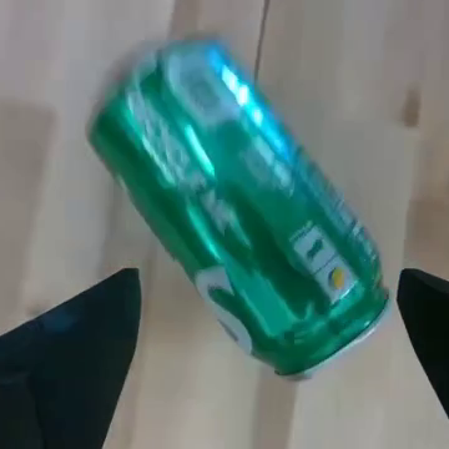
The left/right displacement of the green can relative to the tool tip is 1.0cm left.
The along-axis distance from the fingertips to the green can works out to 2.9cm.
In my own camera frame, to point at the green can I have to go up.
